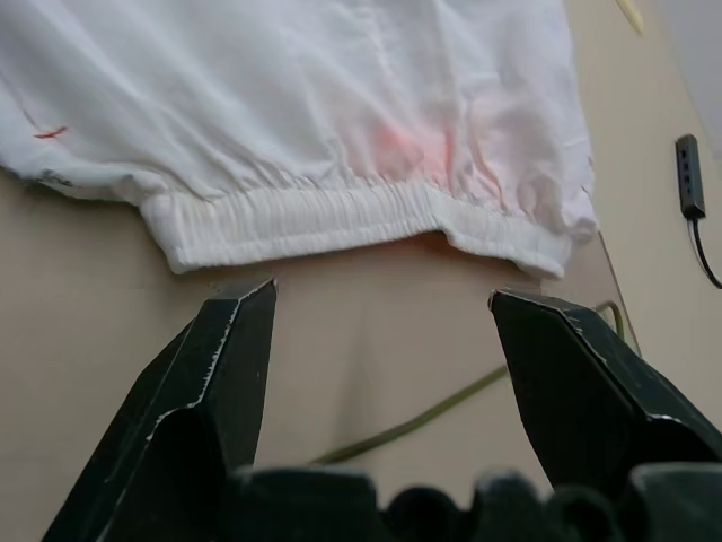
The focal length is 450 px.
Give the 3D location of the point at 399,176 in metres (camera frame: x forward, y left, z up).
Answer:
(0.193, -0.019, 0.040)

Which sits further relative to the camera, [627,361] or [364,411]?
[364,411]

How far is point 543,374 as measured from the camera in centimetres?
7.9

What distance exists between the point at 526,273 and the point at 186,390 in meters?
0.234

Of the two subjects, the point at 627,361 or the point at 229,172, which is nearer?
the point at 627,361

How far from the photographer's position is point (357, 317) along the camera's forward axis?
0.181 metres

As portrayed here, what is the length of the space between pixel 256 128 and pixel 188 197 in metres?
0.037

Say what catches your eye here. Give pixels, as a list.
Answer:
- hanger wire [430,418]
- waistband [317,215]

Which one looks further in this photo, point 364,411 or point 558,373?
point 364,411

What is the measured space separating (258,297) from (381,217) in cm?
10.4

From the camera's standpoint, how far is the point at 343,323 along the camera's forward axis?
176 mm

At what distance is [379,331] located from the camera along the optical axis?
18.6 cm

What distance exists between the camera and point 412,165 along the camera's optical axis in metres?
0.198

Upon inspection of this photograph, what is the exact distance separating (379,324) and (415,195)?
0.057 m

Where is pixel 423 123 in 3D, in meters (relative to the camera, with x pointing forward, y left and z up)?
(0.210, -0.032, 0.069)

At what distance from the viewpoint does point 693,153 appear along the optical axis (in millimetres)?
520

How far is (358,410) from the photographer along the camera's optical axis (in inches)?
6.58

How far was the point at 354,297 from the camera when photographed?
18.4 centimetres
